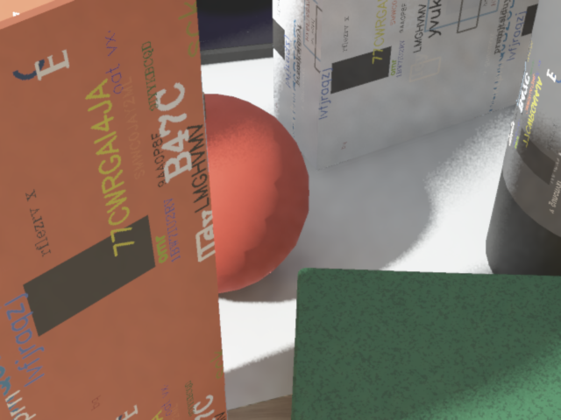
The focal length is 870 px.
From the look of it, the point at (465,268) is 33.3 centimeters from the camera.
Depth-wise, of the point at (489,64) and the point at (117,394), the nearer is the point at (117,394).
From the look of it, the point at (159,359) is 20.9 centimeters from the camera.
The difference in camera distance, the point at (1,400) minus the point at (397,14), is -16.2 centimeters.
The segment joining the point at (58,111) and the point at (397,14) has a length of 21.7 centimeters.
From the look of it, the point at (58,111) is 14.9 centimeters from the camera.
